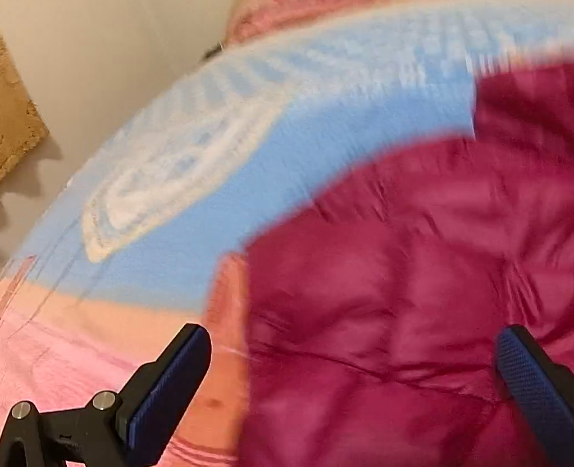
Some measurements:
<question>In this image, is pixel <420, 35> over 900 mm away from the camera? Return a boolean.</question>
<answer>false</answer>
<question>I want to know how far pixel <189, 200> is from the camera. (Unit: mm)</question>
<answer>Close to 317 mm.</answer>
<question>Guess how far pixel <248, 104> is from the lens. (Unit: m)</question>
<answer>0.474 m.</answer>
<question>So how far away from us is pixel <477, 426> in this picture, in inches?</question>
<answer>Roughly 3.3 in.</answer>
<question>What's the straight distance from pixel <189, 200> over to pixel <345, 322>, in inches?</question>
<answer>They're about 9.0 in apart.</answer>
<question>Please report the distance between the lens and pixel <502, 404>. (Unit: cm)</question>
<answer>Around 8.5 cm.</answer>
